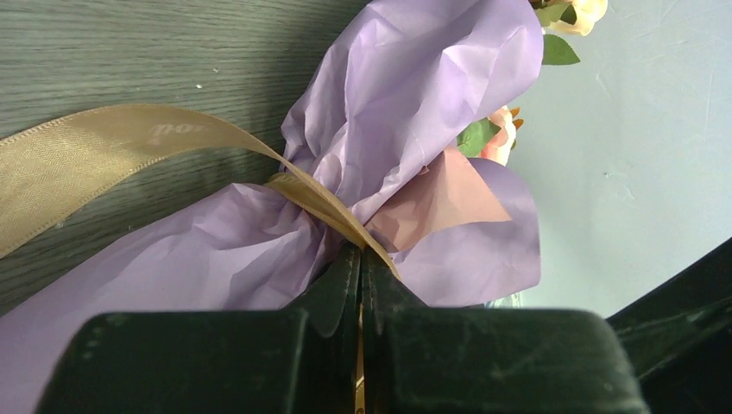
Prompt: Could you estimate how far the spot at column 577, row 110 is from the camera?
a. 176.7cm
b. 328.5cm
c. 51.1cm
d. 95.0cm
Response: c

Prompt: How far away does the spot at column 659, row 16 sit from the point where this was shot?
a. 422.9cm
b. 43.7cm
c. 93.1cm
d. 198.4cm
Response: b

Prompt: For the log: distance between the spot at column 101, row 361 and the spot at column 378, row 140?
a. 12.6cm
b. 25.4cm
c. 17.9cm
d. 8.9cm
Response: a

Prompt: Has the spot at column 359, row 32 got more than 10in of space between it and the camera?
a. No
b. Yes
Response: a

